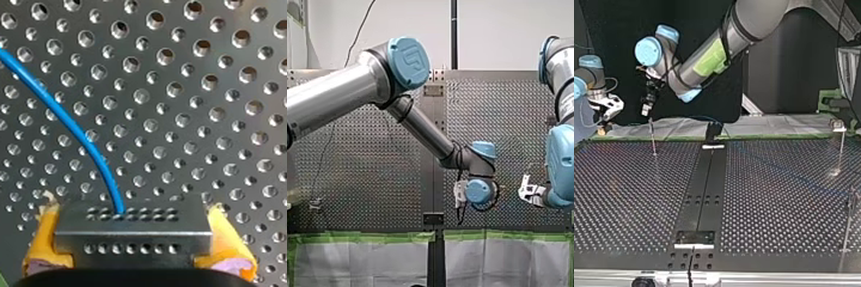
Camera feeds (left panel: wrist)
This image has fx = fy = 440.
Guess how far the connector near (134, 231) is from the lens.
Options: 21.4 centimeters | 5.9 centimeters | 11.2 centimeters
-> 11.2 centimeters
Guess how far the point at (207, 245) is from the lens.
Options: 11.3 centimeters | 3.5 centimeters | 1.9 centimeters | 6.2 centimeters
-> 11.3 centimeters
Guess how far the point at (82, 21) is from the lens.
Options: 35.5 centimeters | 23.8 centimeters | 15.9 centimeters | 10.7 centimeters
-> 23.8 centimeters
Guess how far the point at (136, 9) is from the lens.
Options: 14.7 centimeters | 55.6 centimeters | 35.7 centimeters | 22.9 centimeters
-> 22.9 centimeters
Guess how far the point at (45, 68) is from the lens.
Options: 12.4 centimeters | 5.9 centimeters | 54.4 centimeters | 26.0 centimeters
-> 26.0 centimeters
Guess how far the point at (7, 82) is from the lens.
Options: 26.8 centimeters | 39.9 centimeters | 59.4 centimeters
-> 26.8 centimeters
